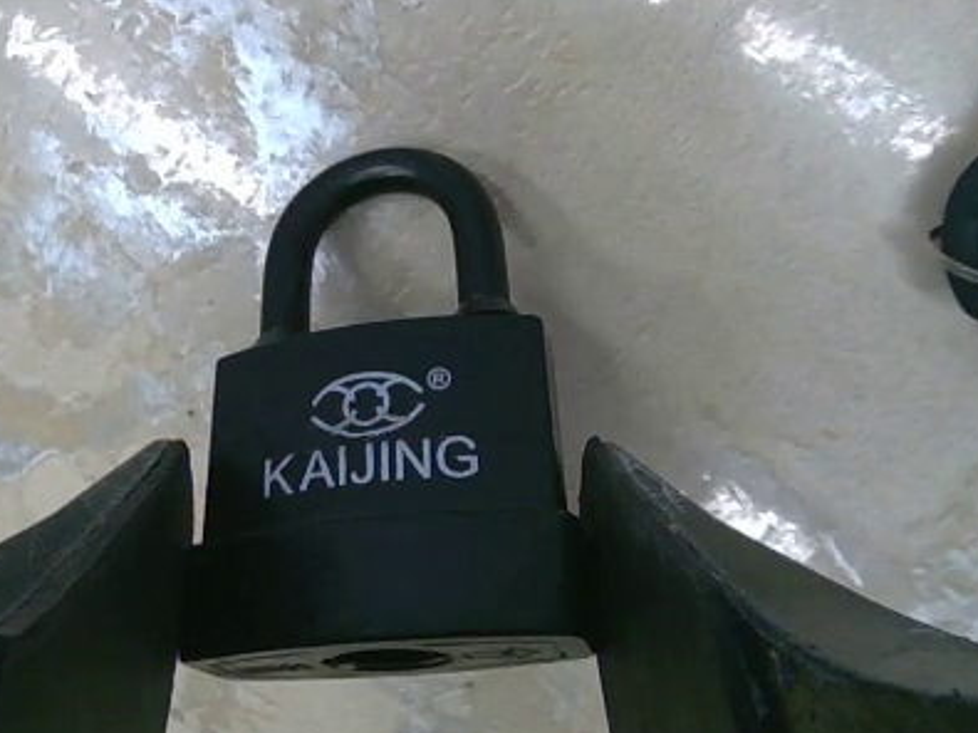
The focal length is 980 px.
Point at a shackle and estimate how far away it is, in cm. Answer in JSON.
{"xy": [397, 169], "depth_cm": 16.9}
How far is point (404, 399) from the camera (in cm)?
13.8
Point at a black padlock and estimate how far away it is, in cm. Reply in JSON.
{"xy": [392, 531], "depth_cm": 13.1}
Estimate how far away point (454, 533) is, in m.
0.130
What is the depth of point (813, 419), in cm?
17.2
